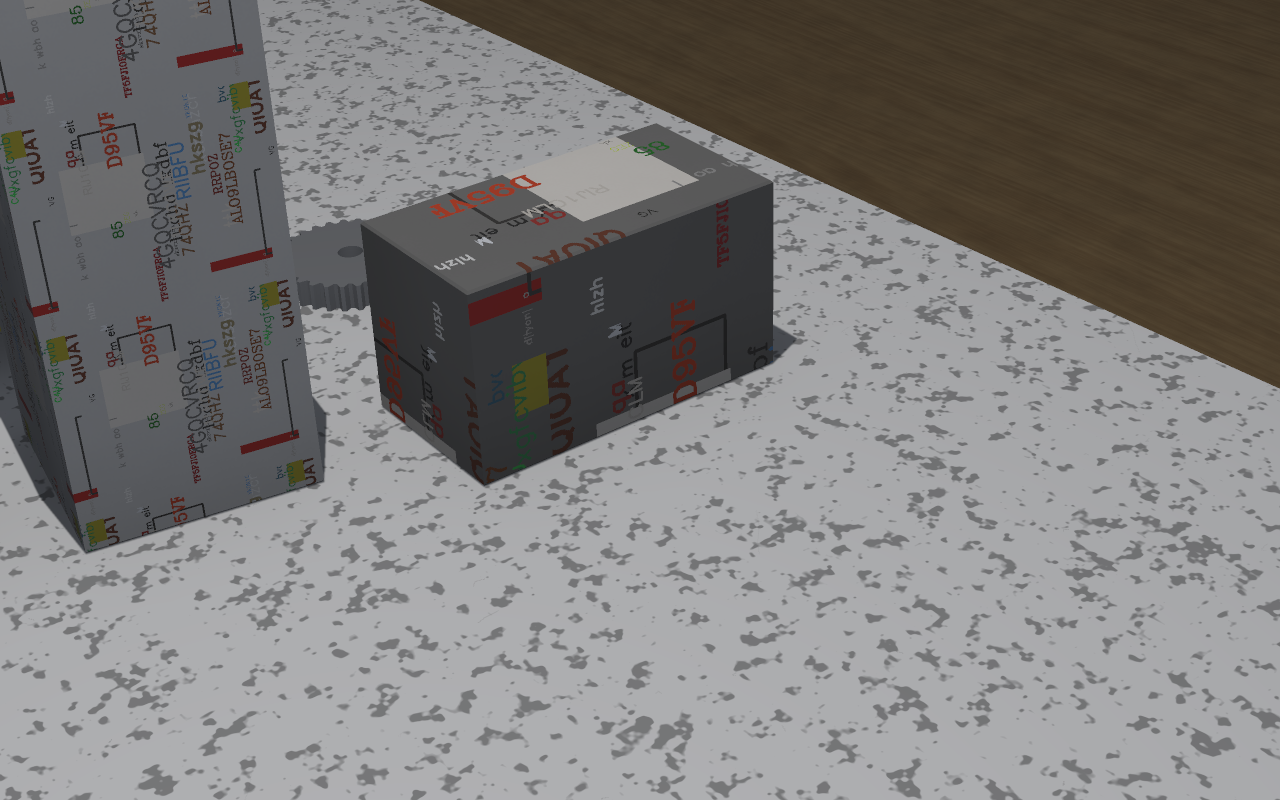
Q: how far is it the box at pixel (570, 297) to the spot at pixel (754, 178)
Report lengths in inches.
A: 3.1
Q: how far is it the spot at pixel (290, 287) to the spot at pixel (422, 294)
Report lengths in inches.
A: 1.6
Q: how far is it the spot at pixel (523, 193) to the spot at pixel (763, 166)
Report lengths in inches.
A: 7.7
